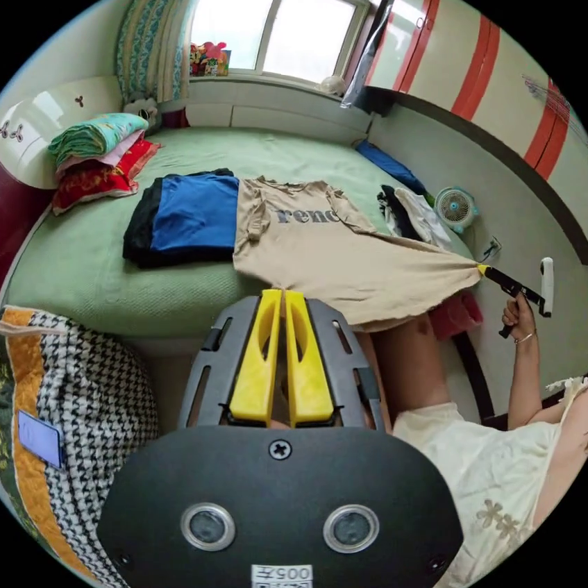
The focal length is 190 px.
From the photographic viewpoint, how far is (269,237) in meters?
0.58

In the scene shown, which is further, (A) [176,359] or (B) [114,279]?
(A) [176,359]

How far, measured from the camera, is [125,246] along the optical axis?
382 millimetres

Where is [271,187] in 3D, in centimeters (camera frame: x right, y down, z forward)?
(-9.0, -43.7, 73.3)

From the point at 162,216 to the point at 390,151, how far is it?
2.07 m

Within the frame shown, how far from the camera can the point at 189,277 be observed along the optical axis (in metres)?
0.44

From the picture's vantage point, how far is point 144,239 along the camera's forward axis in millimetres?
401

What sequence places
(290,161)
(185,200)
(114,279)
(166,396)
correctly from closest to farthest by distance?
(114,279) → (185,200) → (166,396) → (290,161)

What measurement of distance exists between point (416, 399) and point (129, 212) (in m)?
1.03

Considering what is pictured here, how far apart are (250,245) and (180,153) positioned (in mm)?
905

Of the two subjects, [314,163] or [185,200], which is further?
[314,163]

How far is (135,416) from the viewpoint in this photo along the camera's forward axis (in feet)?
1.32

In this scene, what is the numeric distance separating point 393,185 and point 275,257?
4.150 feet

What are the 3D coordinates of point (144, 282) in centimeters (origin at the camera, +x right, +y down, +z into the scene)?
(-36.5, -3.2, 39.3)

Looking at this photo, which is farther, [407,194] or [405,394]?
[407,194]

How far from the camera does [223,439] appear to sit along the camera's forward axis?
4.7 cm

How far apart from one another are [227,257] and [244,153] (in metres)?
0.87

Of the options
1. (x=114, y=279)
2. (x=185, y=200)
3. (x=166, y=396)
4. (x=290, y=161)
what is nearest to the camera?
(x=114, y=279)

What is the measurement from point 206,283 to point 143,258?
0.19 metres

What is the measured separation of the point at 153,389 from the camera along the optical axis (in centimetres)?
62.4

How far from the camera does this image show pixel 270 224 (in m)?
0.61

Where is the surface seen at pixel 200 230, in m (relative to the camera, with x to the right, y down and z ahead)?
(-0.249, -0.173, 0.475)

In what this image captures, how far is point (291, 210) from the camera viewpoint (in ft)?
2.24
